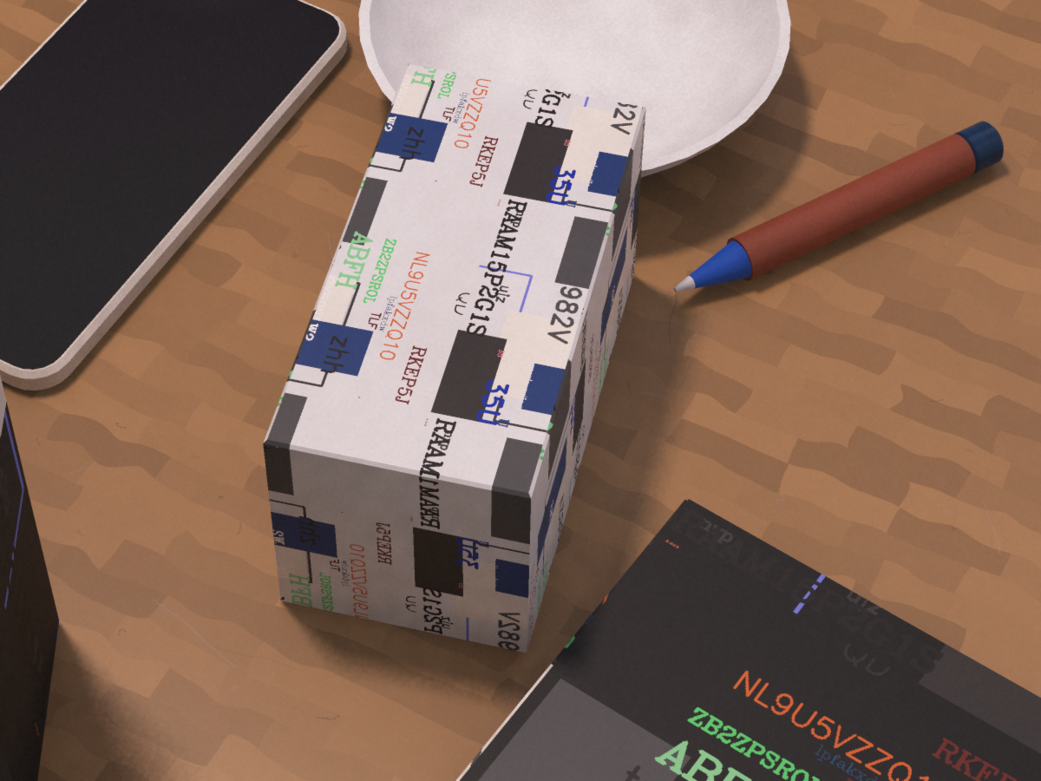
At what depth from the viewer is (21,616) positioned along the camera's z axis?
58.8cm

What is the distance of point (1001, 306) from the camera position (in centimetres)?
70.5

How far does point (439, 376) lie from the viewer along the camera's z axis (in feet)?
1.976

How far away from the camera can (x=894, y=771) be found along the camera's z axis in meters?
0.598

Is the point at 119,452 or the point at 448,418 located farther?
the point at 119,452

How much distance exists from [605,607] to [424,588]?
4.4 centimetres

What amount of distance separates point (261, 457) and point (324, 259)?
7.0cm

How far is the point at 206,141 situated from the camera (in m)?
0.728

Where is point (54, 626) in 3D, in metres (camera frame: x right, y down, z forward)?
(-0.115, 0.058, 0.631)

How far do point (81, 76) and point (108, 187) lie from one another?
0.146ft

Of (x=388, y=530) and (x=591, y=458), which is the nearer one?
(x=388, y=530)

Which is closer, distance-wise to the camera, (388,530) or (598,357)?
(388,530)

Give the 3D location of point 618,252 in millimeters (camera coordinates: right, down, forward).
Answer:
(25, -36, 659)

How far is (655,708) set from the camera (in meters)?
0.608

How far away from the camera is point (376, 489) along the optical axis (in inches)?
23.39

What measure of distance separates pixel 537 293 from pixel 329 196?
12.8 centimetres

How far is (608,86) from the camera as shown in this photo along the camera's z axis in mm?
749
